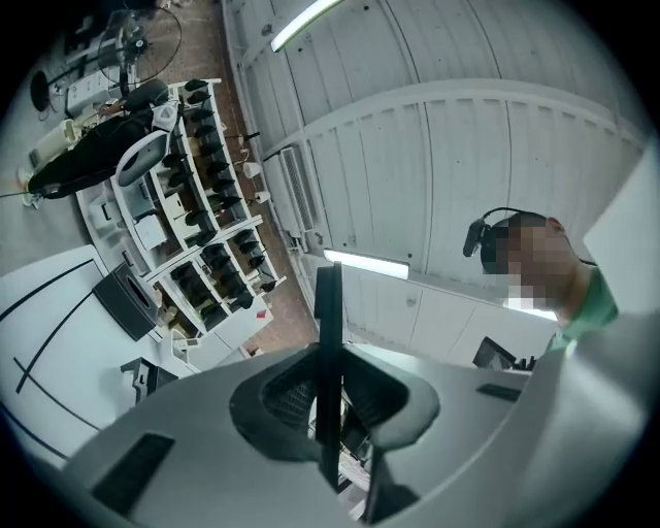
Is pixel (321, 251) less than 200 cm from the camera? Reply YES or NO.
NO

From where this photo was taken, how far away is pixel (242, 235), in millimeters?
Approx. 1827 mm

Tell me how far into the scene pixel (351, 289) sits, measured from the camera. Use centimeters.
Approx. 308 cm

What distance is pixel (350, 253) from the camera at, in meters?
Approx. 2.04 m

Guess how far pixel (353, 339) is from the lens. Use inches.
Approx. 148 in

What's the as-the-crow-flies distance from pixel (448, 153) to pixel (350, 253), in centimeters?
Approx. 157 cm

